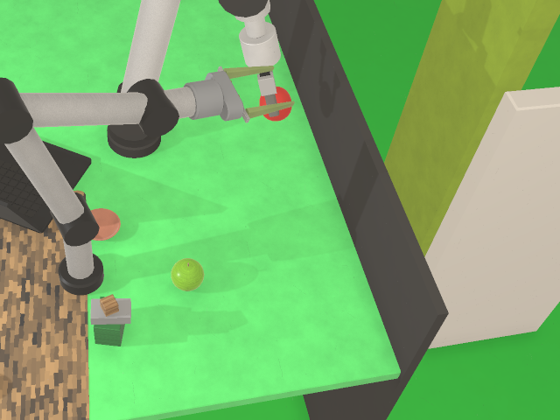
The direct distance between pixel (117, 394) and the block @ (114, 318) works out to 0.5 feet.
The range from the camera to the block @ (114, 318) is 4.7 feet.
The direct distance between pixel (122, 151) and pixel (465, 116) works out to 2.9 feet.
Measured from the camera, pixel (117, 394) is 4.7 feet away.
Pixel (39, 99) and pixel (295, 283) differ in depth, and the closer of them is pixel (39, 99).
Relative to the camera, pixel (246, 84) sits at a depth of 6.5 feet.
Relative to the camera, pixel (465, 116) is deeper than pixel (53, 235) by 1.3 feet.
Pixel (122, 151) has a depth from the camera of 5.8 feet.
